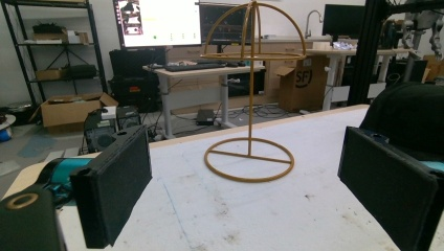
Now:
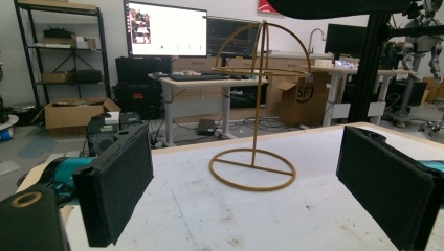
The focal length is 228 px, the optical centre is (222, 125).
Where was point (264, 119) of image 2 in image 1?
[263, 106]
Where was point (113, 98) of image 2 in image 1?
[110, 93]
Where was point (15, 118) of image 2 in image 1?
[12, 118]
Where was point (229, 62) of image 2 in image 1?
[225, 49]
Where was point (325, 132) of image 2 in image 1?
[324, 116]
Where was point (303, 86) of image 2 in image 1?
[301, 70]
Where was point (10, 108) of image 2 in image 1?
[7, 108]
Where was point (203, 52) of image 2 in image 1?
[198, 41]
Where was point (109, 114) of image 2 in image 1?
[105, 109]
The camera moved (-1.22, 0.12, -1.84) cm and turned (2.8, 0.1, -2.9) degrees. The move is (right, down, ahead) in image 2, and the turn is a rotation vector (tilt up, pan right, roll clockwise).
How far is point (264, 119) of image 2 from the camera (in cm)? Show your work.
Match in image 1: (263, 106)
Lens distortion: small
With the camera's turn undone = (263, 106) rotated by (-2.8, -0.1, 2.9) degrees = (263, 119)
Parallax in x = 263 − 264 = -1 px, too small to triangulate
Estimated depth ≈ 309.1 cm
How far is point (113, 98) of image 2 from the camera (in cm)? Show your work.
Match in image 1: (110, 93)
Lens distortion: small
With the camera's turn undone = (110, 93) rotated by (-2.8, -0.1, 2.9) degrees = (112, 99)
Parallax in x = 112 − 113 = -1 px, too small to triangulate
Estimated depth ≈ 283.9 cm
